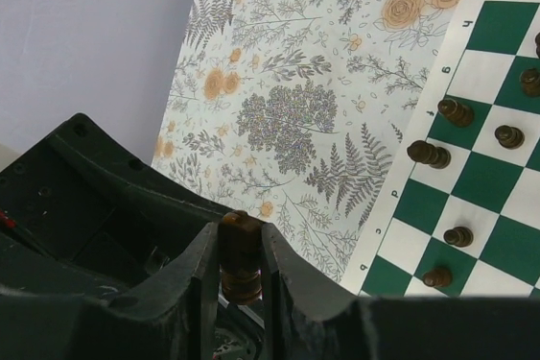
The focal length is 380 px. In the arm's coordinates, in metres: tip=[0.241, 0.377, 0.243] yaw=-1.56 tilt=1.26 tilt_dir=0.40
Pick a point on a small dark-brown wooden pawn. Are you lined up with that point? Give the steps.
Small dark-brown wooden pawn: pixel (459, 236)
Where the gripper would land if lowered vertically: (238, 234)
Gap right in the picture ≈ 0.011 m
Gap up in the picture ≈ 0.007 m
Picture right, in the arm's axes = (cos(yaw), sin(yaw)) = (cos(-1.56), sin(-1.56)) = (0.011, -1.000)
Picture up, in the arm's axes = (-sin(yaw), cos(yaw)) = (1.000, 0.011)
Move = gap right × picture right + gap up × picture up = 0.011 × (0.011, -1.000) + 0.007 × (1.000, 0.011) = (0.007, -0.011) m
Goal = tip + move = (0.241, 0.377) + (0.007, -0.011) = (0.248, 0.366) m
Length of the move = √(0.007² + (-0.011)²) = 0.013 m
Lined up (within 0.02 m)? 0.013 < 0.02, so yes
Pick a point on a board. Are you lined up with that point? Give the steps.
Board: pixel (489, 191)
Where the gripper would land if lowered vertically: (238, 234)
Gap right in the picture ≈ 0.027 m
Gap up in the picture ≈ 0.041 m
Picture right, in the arm's axes = (cos(yaw), sin(yaw)) = (cos(-1.56), sin(-1.56)) = (0.011, -1.000)
Picture up, in the arm's axes = (-sin(yaw), cos(yaw)) = (1.000, 0.011)
Move = gap right × picture right + gap up × picture up = 0.027 × (0.011, -1.000) + 0.041 × (1.000, 0.011) = (0.041, -0.027) m
Goal = tip + move = (0.241, 0.377) + (0.041, -0.027) = (0.282, 0.350) m
Length of the move = √(0.041² + (-0.027)²) = 0.049 m
Lined up (within 0.02 m)? 0.049 ≥ 0.02, so no
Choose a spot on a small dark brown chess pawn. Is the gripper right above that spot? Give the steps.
Small dark brown chess pawn: pixel (531, 78)
Where the gripper would land if lowered vertically: (238, 234)
Gap right in the picture ≈ 0.068 m
Gap up in the picture ≈ 0.107 m
Picture right, in the arm's axes = (cos(yaw), sin(yaw)) = (cos(-1.56), sin(-1.56)) = (0.011, -1.000)
Picture up, in the arm's axes = (-sin(yaw), cos(yaw)) = (1.000, 0.011)
Move = gap right × picture right + gap up × picture up = 0.068 × (0.011, -1.000) + 0.107 × (1.000, 0.011) = (0.108, -0.067) m
Goal = tip + move = (0.241, 0.377) + (0.108, -0.067) = (0.349, 0.310) m
Length of the move = √(0.108² + (-0.067)²) = 0.127 m
Lined up (within 0.02 m)? 0.127 ≥ 0.02, so no
